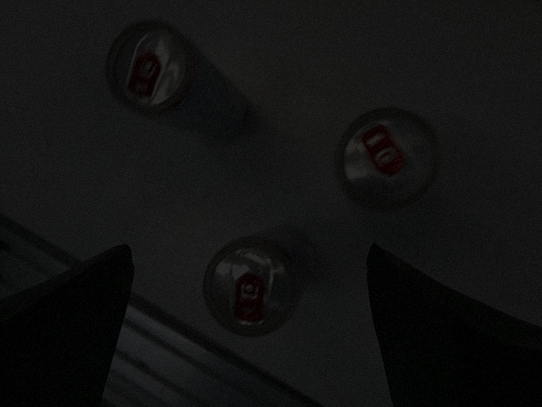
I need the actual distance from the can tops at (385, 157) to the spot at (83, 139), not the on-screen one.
29.1 centimetres.
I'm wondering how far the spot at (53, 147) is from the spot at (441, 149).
33.9 centimetres.
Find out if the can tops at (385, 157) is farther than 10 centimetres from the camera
Yes.
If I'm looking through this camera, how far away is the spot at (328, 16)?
34.7 centimetres.
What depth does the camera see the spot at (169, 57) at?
23.2 centimetres.
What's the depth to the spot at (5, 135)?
40.6 centimetres.
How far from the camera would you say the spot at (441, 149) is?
33.2 centimetres.
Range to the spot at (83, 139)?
39.0 centimetres.
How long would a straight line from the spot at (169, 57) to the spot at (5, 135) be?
26.5 centimetres.
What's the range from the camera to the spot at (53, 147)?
39.6 centimetres.
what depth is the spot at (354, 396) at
34.5 centimetres.
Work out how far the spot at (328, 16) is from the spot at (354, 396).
30.7 centimetres.
